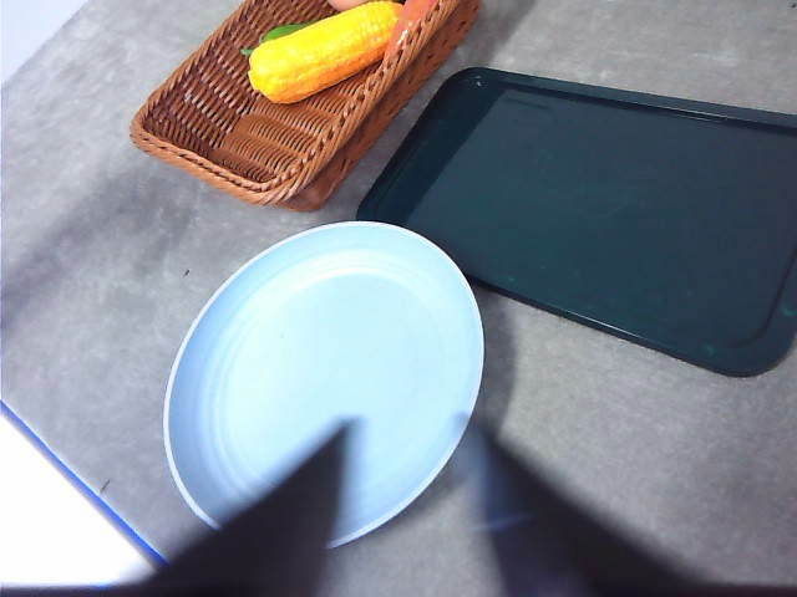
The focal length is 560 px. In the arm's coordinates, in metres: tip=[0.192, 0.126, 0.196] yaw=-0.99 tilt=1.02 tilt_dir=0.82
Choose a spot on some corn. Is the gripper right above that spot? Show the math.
Corn: at (303, 62)
Going straight down, the gripper lands at: (543, 563)
Gap right in the picture: about -0.125 m
Gap up in the picture: about 0.345 m
Picture right, in the arm's axes = (cos(yaw), sin(yaw)) = (cos(-0.99), sin(-0.99)) = (0.549, -0.836)
Picture up, in the arm's axes = (-sin(yaw), cos(yaw)) = (0.836, 0.549)
Move = gap right * picture right + gap up * picture up = -0.125 * (0.549, -0.836) + 0.345 * (0.836, 0.549) = (0.220, 0.294) m
Target = tip + move = (0.192, 0.126) + (0.220, 0.294) = (0.412, 0.420) m
Length of the move = sqrt(0.220^2 + 0.294^2) = 0.367 m
Lined up (within 0.02 m)? 0.367 >= 0.02, so no
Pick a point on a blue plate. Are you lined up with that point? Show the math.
Blue plate: at (350, 322)
Going straight down, the gripper lands at: (543, 563)
Gap right in the picture: about -0.101 m
Gap up in the picture: about 0.144 m
Picture right, in the arm's axes = (cos(yaw), sin(yaw)) = (cos(-0.99), sin(-0.99)) = (0.549, -0.836)
Picture up, in the arm's axes = (-sin(yaw), cos(yaw)) = (0.836, 0.549)
Move = gap right * picture right + gap up * picture up = -0.101 * (0.549, -0.836) + 0.144 * (0.836, 0.549) = (0.065, 0.163) m
Target = tip + move = (0.192, 0.126) + (0.065, 0.163) = (0.257, 0.289) m
Length of the move = sqrt(0.065^2 + 0.163^2) = 0.175 m
Lined up (within 0.02 m)? 0.175 >= 0.02, so no
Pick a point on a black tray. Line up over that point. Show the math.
Black tray: at (635, 214)
Going straight down, the gripper lands at: (543, 563)
Gap right in the picture: about 0.079 m
Gap up in the picture: about 0.179 m
Picture right, in the arm's axes = (cos(yaw), sin(yaw)) = (cos(-0.99), sin(-0.99)) = (0.549, -0.836)
Picture up, in the arm's axes = (-sin(yaw), cos(yaw)) = (0.836, 0.549)
Move = gap right * picture right + gap up * picture up = 0.079 * (0.549, -0.836) + 0.179 * (0.836, 0.549) = (0.193, 0.032) m
Target = tip + move = (0.192, 0.126) + (0.193, 0.032) = (0.385, 0.158) m
Length of the move = sqrt(0.193^2 + 0.032^2) = 0.196 m
Lined up to begin with (within 0.02 m)? 0.196 >= 0.02, so no
